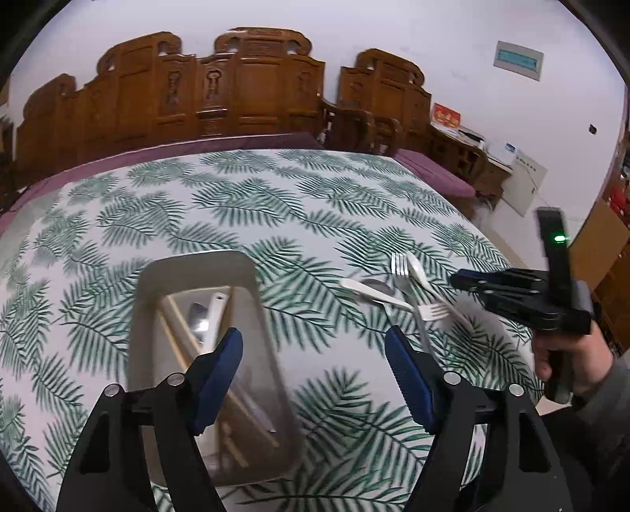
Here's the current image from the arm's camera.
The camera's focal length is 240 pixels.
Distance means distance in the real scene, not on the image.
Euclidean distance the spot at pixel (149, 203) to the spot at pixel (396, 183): 59 centimeters
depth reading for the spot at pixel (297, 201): 44 centimeters
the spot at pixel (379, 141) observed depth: 90 centimeters
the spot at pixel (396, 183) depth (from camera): 60 centimeters
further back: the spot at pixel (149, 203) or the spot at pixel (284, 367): The spot at pixel (149, 203)
